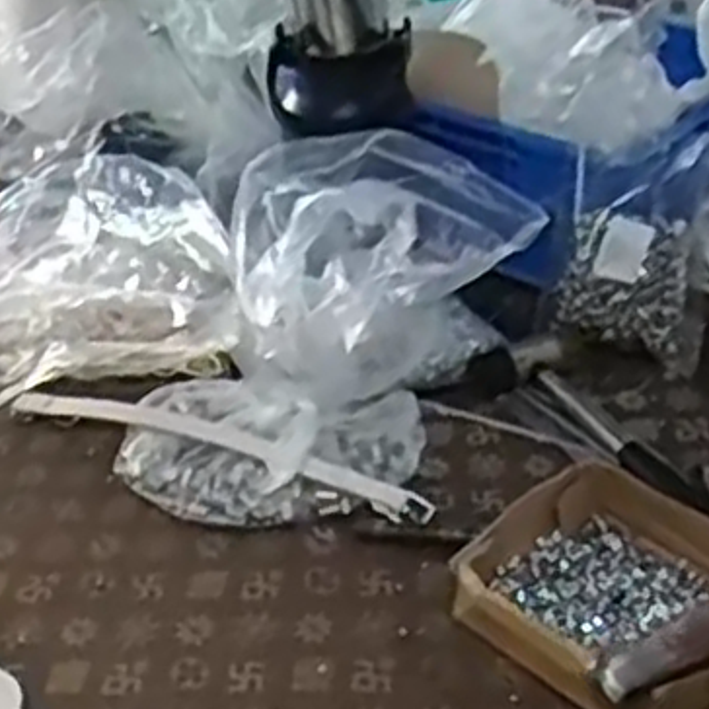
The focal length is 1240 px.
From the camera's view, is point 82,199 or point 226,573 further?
point 82,199

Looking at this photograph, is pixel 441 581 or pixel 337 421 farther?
pixel 337 421

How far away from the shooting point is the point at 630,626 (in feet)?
2.101

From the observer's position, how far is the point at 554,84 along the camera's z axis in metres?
0.870

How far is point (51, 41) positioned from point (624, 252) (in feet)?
1.960

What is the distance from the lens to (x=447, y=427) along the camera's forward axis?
0.798 meters

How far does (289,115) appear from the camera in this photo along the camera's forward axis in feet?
2.766

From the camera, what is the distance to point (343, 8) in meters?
0.835

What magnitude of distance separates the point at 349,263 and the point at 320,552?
0.708 feet

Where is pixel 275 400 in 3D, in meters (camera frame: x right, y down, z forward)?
(-0.050, 0.029, 0.781)

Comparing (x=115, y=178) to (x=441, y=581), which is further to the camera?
(x=115, y=178)

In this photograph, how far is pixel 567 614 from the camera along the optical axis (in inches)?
25.61

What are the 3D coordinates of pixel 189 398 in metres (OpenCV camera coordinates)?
(-0.108, 0.029, 0.807)

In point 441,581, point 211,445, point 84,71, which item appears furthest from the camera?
point 84,71

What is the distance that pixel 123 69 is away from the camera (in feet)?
3.764

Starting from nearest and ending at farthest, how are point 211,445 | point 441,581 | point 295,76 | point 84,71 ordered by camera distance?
point 441,581, point 211,445, point 295,76, point 84,71

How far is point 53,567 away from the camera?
0.717 m

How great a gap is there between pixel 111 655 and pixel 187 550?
8.5cm

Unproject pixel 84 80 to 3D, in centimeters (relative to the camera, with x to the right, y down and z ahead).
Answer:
(-25.1, -25.4, 115.0)

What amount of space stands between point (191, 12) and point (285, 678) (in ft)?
2.157

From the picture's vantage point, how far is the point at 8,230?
0.920 metres

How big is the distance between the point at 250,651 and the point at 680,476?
27.7 centimetres

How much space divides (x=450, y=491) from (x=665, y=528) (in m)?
0.127
